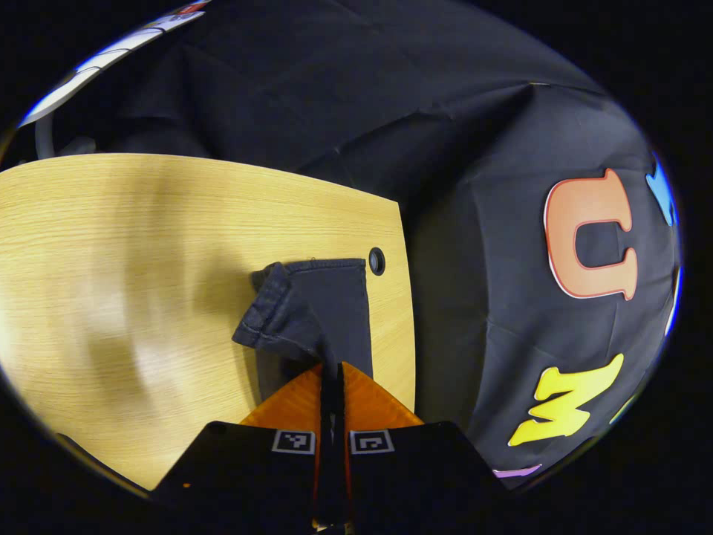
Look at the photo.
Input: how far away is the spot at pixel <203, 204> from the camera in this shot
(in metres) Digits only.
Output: 0.185
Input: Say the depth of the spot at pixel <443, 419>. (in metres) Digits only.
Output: 0.502
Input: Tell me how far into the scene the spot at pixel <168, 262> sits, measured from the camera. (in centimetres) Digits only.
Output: 15.6
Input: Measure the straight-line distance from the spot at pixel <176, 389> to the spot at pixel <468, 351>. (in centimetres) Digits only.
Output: 53.0
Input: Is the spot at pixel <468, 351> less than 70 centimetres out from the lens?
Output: Yes
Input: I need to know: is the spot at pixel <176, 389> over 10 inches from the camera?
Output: No
